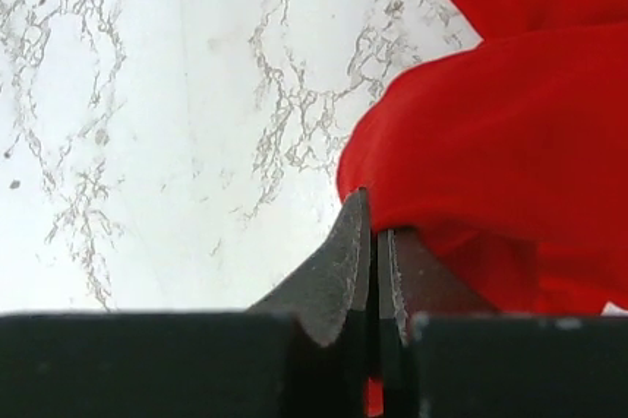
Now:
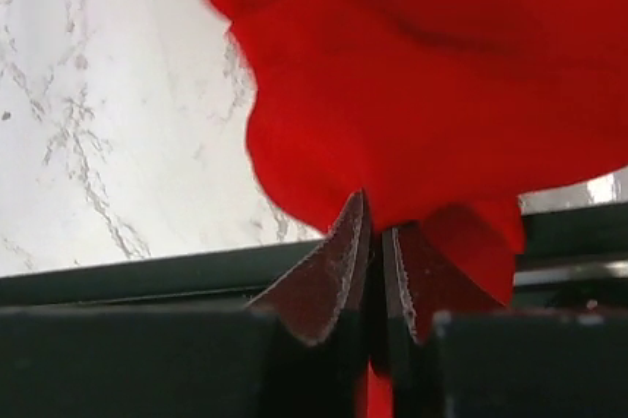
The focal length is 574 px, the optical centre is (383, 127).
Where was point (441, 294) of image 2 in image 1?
on the gripper
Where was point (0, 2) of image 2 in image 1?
[27, 64]
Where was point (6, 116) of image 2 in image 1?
[15, 184]
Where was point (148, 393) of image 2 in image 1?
on the gripper
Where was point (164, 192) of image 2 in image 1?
[173, 287]
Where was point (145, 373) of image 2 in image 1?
on the gripper
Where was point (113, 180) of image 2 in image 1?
[119, 268]
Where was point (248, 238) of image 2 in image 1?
hidden
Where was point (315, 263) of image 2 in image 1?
on the gripper
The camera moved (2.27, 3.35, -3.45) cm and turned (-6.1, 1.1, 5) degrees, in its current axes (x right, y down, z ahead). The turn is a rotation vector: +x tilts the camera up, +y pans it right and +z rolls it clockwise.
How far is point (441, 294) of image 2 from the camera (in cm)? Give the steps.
Match in image 1: it moves with the camera, so can't triangulate
Estimated depth ≈ 8.4 cm
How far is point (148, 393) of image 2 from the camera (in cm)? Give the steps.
Match in image 1: it moves with the camera, so can't triangulate
Estimated depth ≈ 3.2 cm
